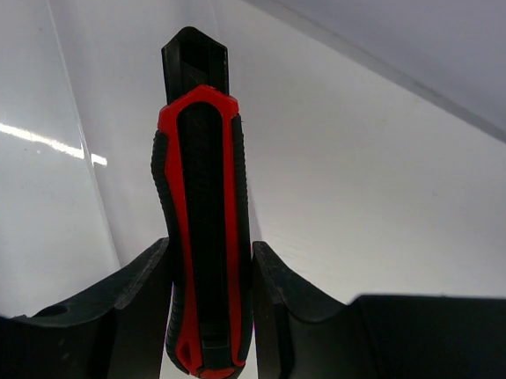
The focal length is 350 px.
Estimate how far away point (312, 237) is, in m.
0.309
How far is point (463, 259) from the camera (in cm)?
38.0
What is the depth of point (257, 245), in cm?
13.4
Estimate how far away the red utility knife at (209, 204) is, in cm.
13.3
